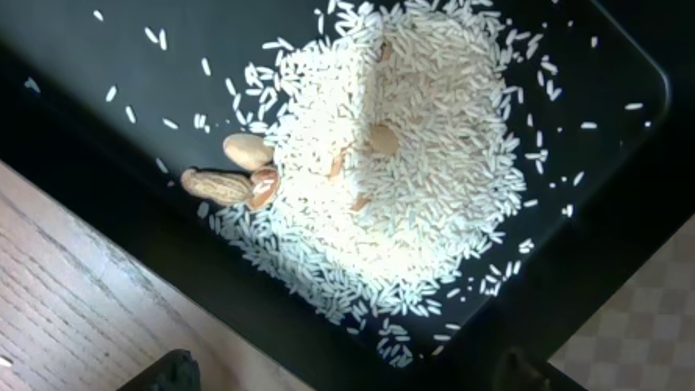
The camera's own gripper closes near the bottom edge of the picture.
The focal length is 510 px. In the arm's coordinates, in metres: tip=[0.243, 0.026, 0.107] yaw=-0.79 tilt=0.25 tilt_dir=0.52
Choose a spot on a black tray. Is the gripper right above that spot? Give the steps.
Black tray: pixel (681, 60)
Where the gripper would land: (323, 219)
Gap right in the picture ≈ 0.135 m
Gap up in the picture ≈ 0.065 m
Picture right, in the arm's axes = (cos(yaw), sin(yaw)) = (cos(-0.79), sin(-0.79)) = (0.704, -0.710)
Picture up, in the arm's axes = (-sin(yaw), cos(yaw)) = (0.710, 0.704)
Move = gap right × picture right + gap up × picture up = 0.135 × (0.704, -0.710) + 0.065 × (0.710, 0.704) = (0.141, -0.050) m
New position = tip + move = (0.243, 0.026) + (0.141, -0.050) = (0.384, -0.024) m
Length of the move = √(0.141² + (-0.050)²) = 0.150 m
Lined up (within 0.02 m)? 0.150 ≥ 0.02, so no
